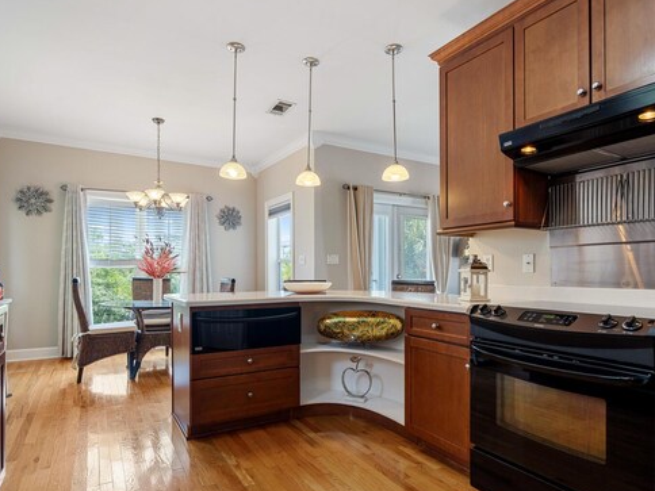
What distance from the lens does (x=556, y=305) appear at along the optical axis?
220 cm

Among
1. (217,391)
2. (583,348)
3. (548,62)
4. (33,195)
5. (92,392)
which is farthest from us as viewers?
(33,195)

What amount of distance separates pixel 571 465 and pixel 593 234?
1237 mm

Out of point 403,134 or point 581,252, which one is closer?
point 581,252

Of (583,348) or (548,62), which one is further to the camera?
(548,62)

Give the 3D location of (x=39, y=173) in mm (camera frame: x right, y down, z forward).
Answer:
(-3624, -901, 5308)

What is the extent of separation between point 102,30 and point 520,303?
330cm

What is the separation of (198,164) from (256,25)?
3695 millimetres

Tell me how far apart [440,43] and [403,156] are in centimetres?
288

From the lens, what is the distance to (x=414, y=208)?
6.26 m

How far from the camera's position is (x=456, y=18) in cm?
287

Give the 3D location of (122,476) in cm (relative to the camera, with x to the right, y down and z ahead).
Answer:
(-111, 126, 225)

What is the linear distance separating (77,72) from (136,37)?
0.93 m

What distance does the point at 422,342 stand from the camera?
2487 millimetres

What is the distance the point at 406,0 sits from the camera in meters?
2.68

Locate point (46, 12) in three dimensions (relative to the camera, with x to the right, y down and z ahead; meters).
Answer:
(-1.85, -1.53, 2.80)

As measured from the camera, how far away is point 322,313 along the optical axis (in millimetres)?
3318

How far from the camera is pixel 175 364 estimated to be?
10.1 feet

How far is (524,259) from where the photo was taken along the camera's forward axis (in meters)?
2.67

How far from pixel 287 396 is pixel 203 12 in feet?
8.80

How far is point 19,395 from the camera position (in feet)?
12.1

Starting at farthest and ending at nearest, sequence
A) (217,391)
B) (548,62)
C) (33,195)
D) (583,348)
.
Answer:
(33,195) > (217,391) > (548,62) > (583,348)

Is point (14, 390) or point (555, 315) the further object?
point (14, 390)
